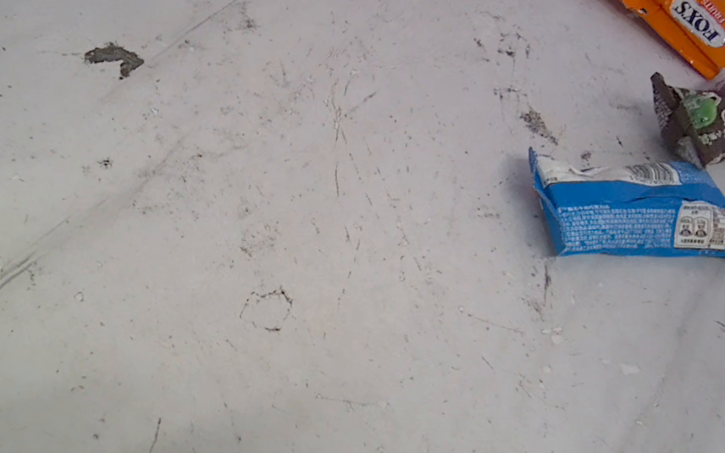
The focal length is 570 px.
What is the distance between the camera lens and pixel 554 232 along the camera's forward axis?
32.1cm

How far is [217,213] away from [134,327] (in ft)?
0.23

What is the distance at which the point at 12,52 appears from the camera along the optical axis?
0.29 metres

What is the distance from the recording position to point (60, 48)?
0.30 metres

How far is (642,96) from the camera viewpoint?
43.1 cm

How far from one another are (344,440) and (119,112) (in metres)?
0.20

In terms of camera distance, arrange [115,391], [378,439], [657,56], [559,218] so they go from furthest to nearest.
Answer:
[657,56] > [559,218] > [378,439] > [115,391]

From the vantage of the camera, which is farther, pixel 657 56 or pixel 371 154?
pixel 657 56

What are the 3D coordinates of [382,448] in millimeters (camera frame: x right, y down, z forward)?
(7, 86, 235)

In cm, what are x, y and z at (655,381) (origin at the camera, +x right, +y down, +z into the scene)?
(13.6, 7.1, 29.8)

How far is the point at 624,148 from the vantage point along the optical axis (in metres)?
0.39

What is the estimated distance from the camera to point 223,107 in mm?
315

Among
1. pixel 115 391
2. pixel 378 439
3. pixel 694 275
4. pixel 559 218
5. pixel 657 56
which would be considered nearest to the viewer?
pixel 115 391

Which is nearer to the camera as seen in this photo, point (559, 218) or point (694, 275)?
point (559, 218)

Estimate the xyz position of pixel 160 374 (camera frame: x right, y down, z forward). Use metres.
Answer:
(-0.084, 0.058, 0.222)

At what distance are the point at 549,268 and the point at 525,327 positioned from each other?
0.04 metres

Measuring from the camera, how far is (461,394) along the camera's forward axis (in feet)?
0.86

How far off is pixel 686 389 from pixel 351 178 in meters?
0.19

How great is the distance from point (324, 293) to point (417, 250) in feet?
0.19

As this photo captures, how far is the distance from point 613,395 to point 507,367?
0.168ft

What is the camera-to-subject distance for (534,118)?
0.39m

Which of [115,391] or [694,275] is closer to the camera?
[115,391]

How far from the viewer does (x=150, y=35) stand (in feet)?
1.08
